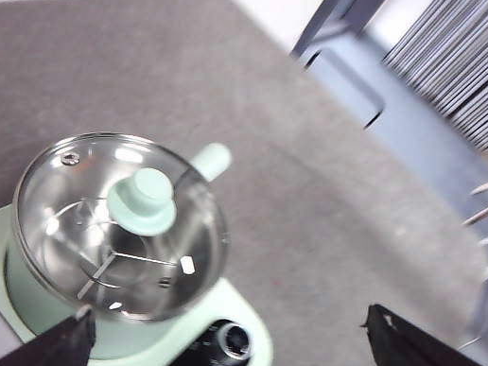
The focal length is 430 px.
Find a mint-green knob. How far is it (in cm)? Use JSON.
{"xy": [141, 204], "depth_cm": 28.4}
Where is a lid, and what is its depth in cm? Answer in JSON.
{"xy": [109, 207], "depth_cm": 28.9}
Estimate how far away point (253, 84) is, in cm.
75.7
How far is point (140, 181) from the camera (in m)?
0.28
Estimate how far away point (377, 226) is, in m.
0.69
